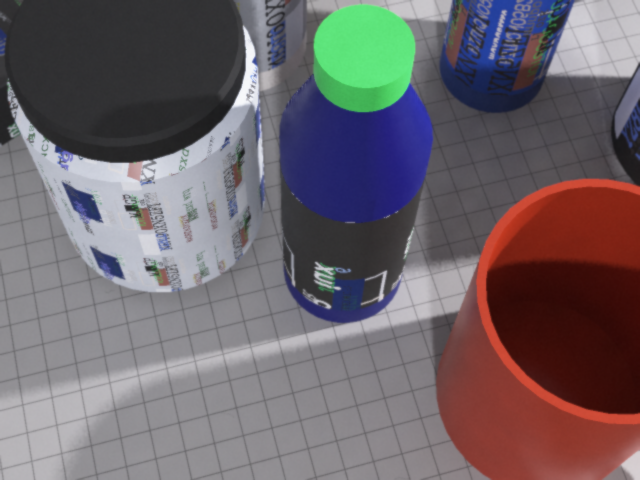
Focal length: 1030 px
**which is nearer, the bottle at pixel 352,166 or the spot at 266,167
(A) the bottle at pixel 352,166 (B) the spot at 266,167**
(A) the bottle at pixel 352,166

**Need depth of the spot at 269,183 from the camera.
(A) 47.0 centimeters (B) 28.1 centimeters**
(A) 47.0 centimeters

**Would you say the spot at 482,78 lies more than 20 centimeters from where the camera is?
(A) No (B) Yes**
(B) Yes

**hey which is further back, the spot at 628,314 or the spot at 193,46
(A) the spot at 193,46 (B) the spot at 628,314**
(B) the spot at 628,314

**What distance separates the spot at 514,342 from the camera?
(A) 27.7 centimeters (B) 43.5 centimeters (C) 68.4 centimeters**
(B) 43.5 centimeters

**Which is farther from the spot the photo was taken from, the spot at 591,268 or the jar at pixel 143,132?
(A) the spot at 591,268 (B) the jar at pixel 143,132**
(A) the spot at 591,268

